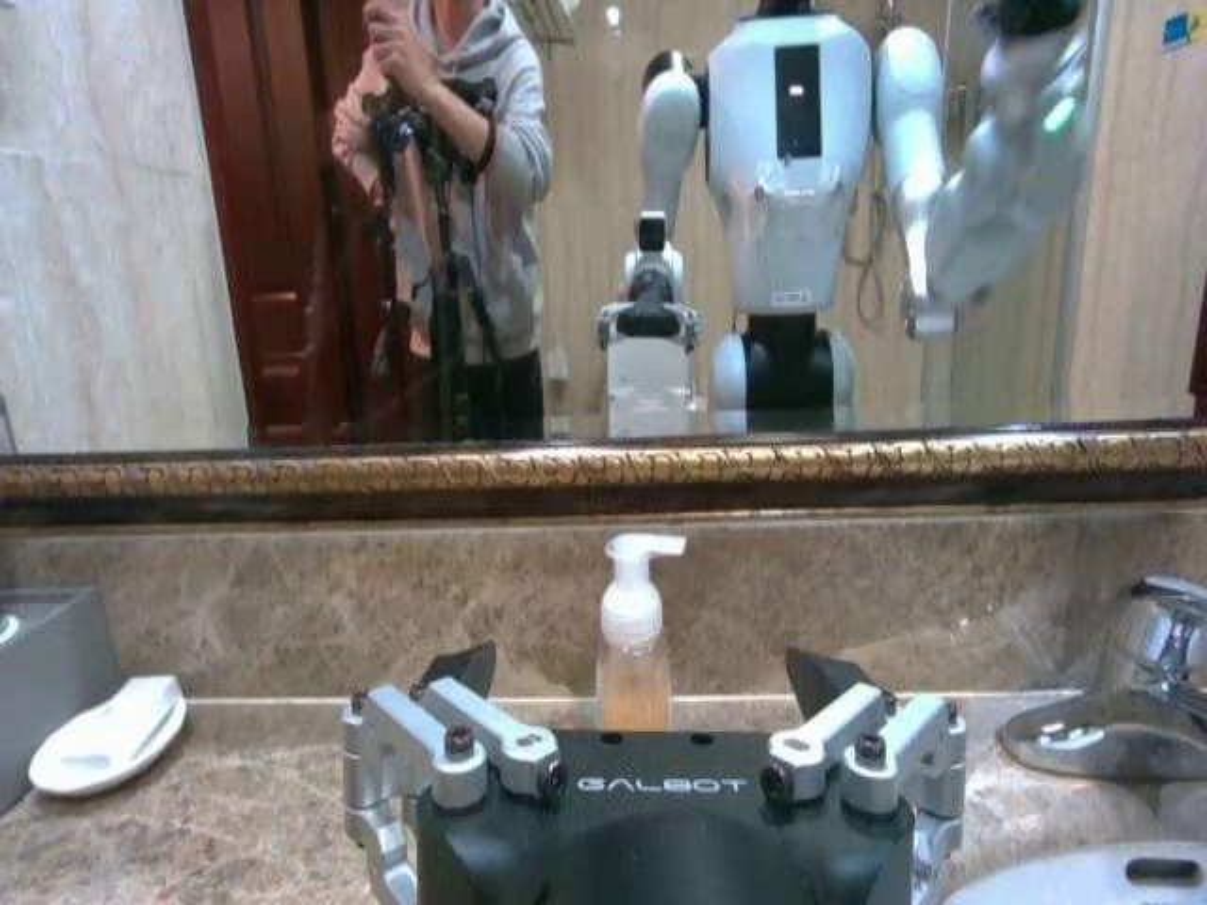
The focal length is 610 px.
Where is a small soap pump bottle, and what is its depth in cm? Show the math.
Location: (634, 658)
Opposite edges: (601, 629), (663, 635)
Size in the image = √((663 − 601)² + (635 − 629)²) = 62 px
True size ≈ 4.1 cm
Depth = focal length × true size ÷ size in the image = 610 × 4.1 ÷ 62 = 40.3 cm
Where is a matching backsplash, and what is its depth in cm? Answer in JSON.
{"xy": [962, 602], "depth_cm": 48.6}
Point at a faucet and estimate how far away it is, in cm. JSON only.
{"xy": [1138, 726], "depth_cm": 40.0}
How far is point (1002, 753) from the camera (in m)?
0.446
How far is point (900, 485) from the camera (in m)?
0.469
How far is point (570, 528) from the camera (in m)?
0.495
